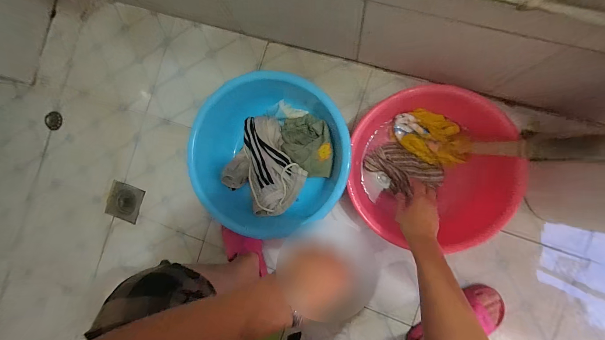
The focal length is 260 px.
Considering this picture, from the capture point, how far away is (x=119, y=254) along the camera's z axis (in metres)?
0.795

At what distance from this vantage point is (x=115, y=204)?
79.5cm

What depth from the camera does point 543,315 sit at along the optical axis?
61.8cm

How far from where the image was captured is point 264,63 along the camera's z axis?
738mm

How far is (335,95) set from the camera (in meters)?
0.729

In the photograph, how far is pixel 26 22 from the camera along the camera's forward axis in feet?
2.875

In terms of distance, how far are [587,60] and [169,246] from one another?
1.031 meters

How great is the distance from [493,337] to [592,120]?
526mm

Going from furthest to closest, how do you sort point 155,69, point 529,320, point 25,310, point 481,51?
1. point 25,310
2. point 155,69
3. point 529,320
4. point 481,51

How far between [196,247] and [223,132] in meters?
0.354

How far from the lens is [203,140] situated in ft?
2.062

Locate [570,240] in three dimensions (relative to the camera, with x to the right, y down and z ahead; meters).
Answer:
(0.616, 0.163, 0.601)

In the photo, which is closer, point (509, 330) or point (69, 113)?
point (509, 330)

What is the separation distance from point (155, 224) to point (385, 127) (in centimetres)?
72.0

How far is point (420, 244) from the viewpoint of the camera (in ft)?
1.415

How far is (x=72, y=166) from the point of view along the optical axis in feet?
2.785

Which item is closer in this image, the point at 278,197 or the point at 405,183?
the point at 405,183

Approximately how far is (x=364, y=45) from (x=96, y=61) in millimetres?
790

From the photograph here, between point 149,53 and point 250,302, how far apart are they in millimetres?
760

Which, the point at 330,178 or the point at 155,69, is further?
the point at 155,69

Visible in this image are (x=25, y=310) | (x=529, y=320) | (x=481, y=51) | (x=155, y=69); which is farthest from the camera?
(x=25, y=310)

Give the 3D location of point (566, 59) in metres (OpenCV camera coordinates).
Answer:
(0.471, -0.197, 0.466)

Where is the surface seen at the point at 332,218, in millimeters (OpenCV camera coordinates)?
(80, 131, 703)
